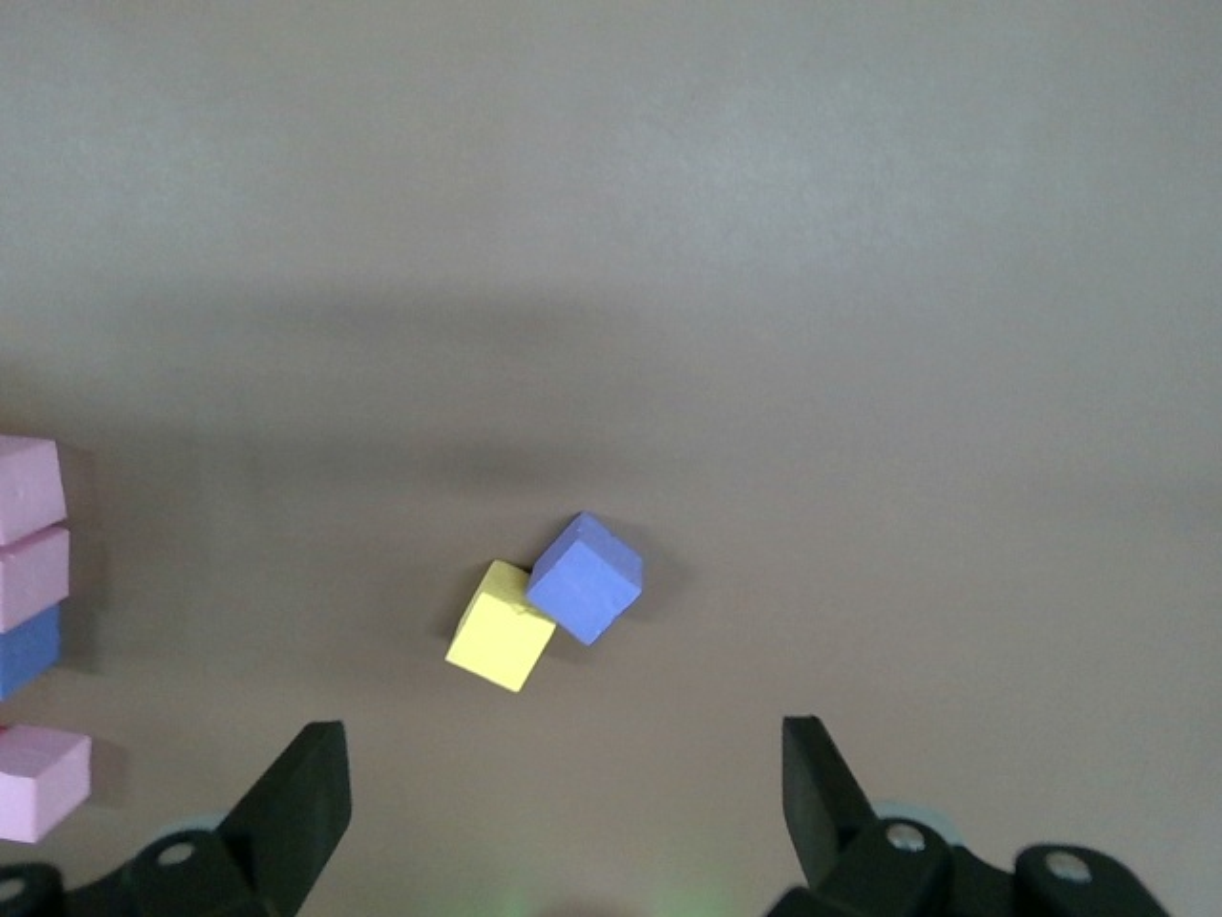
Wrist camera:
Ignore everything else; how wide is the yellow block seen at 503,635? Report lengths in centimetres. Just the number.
6.1
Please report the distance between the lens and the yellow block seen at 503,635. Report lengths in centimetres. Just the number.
52.6
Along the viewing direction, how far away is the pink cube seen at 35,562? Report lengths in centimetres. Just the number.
54.7
